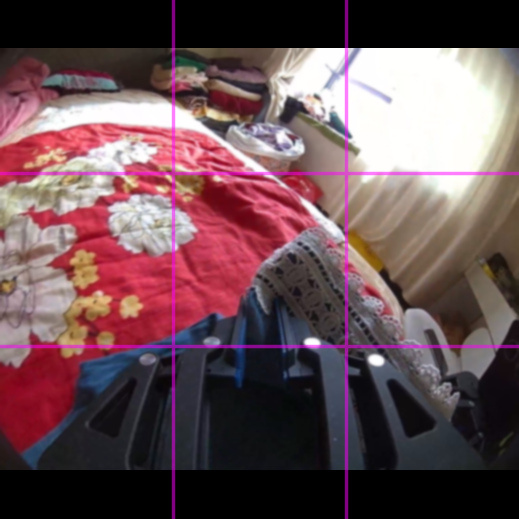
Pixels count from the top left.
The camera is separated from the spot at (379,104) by 1334 mm.
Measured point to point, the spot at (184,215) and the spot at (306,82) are 2143 mm apart.
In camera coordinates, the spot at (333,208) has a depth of 1483 mm.
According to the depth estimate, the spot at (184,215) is 263 mm from the camera.
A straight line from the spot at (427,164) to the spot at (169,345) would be 1554 mm long.
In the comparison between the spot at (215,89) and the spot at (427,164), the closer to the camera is the spot at (427,164).
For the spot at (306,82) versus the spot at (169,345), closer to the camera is the spot at (169,345).
